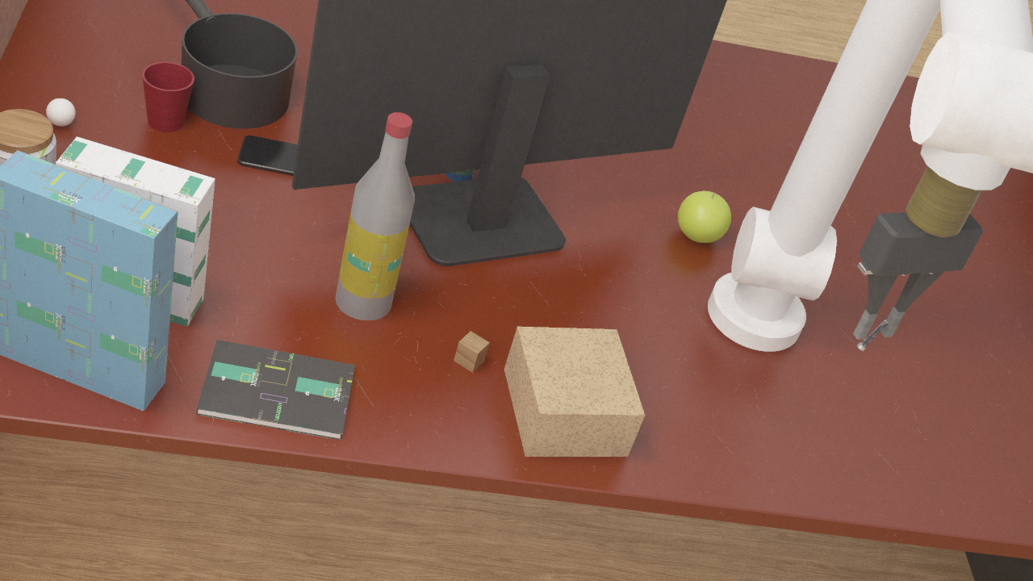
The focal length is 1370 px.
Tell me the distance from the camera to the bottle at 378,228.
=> about 5.6 feet
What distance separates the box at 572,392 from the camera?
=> about 5.5 feet
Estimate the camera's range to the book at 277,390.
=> about 5.5 feet
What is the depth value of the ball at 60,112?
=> about 6.4 feet
